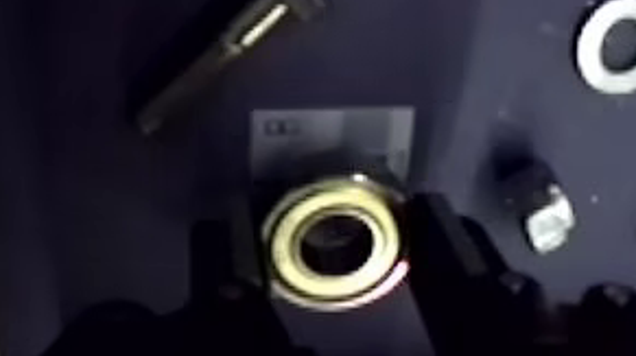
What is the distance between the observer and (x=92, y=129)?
6.88 inches

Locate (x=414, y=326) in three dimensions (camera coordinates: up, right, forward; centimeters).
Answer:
(-3.8, 2.5, 21.3)

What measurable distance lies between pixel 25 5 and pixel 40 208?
0.042 metres

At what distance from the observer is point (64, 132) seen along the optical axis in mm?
174

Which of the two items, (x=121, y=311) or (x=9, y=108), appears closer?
(x=121, y=311)

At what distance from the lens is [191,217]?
188 millimetres

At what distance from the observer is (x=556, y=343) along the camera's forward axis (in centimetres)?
11.9

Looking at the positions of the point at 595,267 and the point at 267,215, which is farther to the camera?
the point at 595,267

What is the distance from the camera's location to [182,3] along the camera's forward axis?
0.540 feet

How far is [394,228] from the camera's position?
179mm

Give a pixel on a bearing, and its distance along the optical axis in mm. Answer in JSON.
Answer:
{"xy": [293, 234], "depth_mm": 176}

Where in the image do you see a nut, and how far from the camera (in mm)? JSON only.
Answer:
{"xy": [540, 206], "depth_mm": 181}

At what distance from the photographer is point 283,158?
18.5cm

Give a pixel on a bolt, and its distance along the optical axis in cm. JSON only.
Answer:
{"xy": [230, 51], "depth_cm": 16.0}

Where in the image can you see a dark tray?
(33, 55)

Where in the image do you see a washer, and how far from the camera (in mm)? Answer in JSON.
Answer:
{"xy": [586, 44], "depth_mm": 179}

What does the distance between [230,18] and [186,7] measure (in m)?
0.012

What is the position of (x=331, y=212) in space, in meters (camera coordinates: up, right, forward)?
(-0.007, 0.003, 0.176)

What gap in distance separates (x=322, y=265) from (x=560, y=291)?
7.3 cm

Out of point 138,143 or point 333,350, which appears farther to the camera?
point 333,350

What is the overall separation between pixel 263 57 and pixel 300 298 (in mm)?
52

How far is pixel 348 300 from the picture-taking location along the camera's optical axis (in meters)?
0.182
